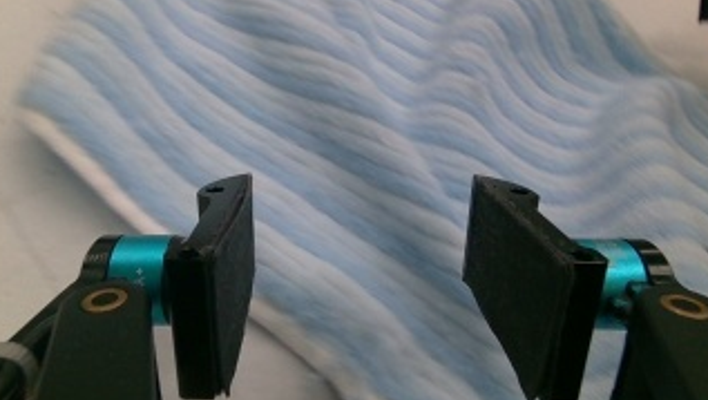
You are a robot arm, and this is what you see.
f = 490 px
Depth-wise, of the spot at (519, 50) and the towel at pixel (378, 112), the nearer is the towel at pixel (378, 112).
The camera sees the spot at (213, 381) at a depth of 7.4 cm.
The camera is separated from the spot at (74, 132) by 14.6 cm.
